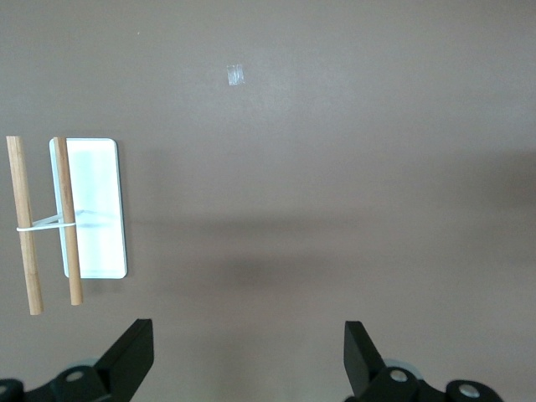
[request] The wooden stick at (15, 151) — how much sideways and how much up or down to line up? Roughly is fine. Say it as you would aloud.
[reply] Left: thirty-one centimetres, up: eleven centimetres.
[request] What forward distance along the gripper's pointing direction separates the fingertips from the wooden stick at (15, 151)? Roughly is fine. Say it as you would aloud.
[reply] Twenty-five centimetres.
